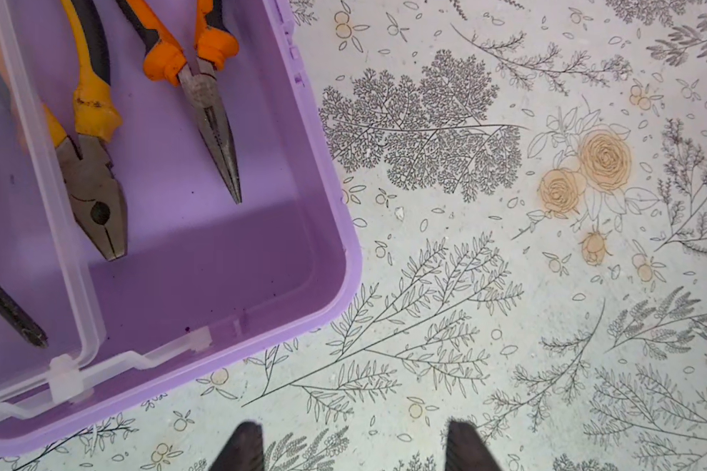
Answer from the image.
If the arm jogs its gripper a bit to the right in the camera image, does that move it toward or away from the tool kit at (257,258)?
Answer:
away from
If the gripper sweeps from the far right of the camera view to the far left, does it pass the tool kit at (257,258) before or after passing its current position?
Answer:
after
